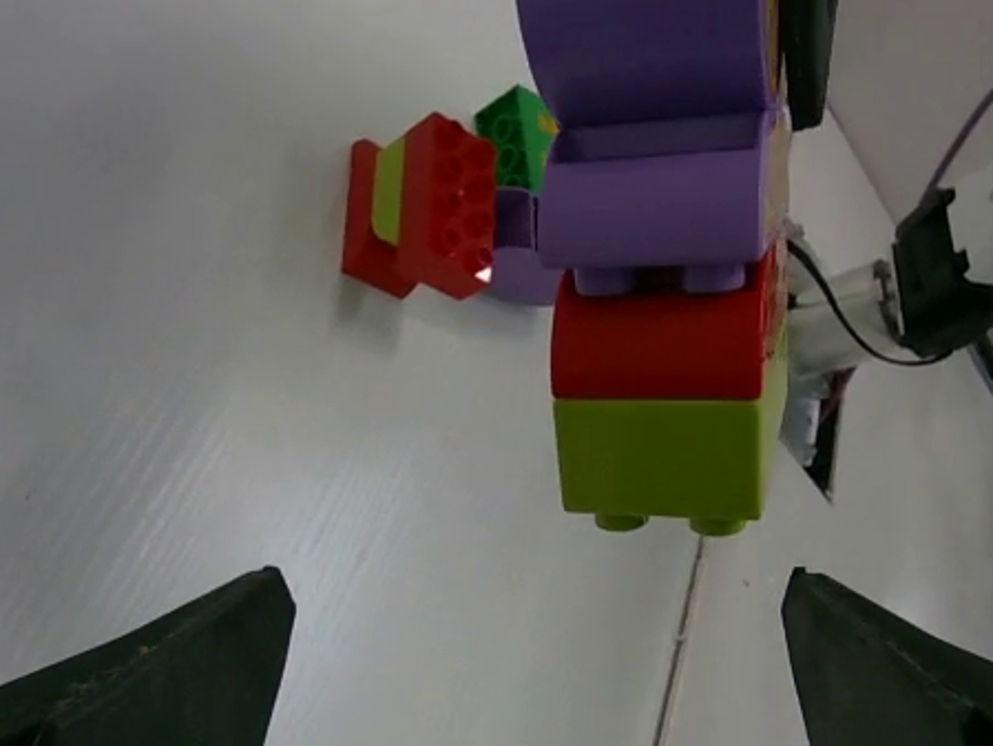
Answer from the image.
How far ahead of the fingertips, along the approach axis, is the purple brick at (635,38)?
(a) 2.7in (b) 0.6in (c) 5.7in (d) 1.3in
d
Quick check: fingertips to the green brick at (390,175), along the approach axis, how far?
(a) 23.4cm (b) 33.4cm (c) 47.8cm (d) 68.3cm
a
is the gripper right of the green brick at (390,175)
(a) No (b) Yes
b
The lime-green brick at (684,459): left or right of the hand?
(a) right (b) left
a
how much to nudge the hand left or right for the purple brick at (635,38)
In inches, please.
Right 0.6in.
